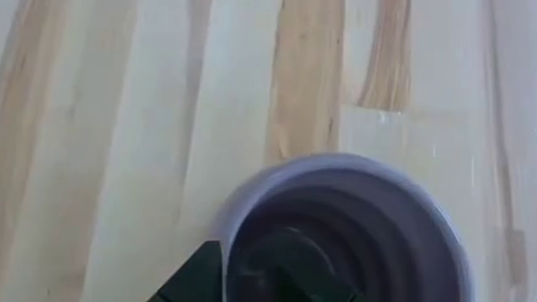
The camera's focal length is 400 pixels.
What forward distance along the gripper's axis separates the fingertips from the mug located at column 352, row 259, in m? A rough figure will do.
approximately 0.05 metres
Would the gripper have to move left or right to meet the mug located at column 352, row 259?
right
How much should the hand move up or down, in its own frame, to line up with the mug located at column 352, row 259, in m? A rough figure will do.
0.03 metres down
